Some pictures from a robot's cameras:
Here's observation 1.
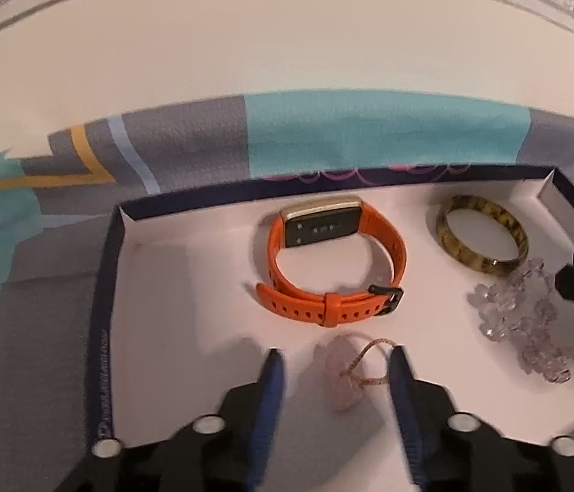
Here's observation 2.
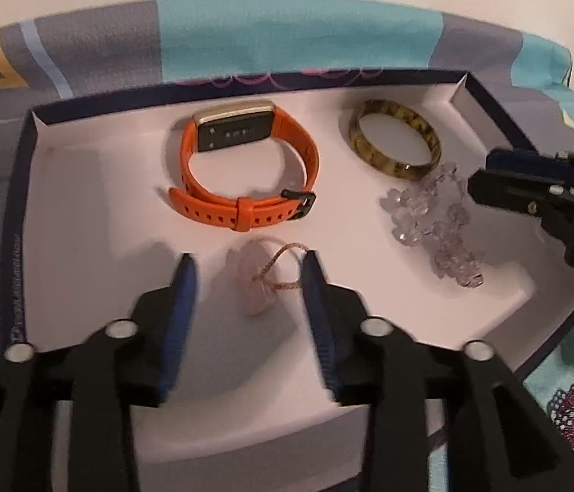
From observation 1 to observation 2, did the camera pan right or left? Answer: Right
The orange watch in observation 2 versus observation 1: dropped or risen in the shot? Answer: Risen
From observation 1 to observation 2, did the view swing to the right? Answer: Yes
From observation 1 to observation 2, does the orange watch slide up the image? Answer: Yes
